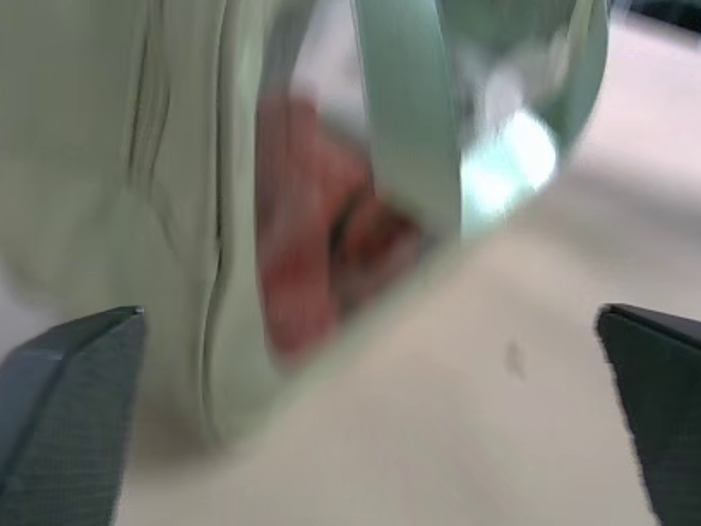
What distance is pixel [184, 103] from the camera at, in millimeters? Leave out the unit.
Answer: 135
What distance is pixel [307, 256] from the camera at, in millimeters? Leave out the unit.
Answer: 186
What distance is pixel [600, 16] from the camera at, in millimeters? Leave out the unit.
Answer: 282
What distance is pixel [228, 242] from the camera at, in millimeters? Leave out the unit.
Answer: 147
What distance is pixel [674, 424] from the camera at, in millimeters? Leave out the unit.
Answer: 85
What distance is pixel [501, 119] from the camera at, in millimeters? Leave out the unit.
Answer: 250
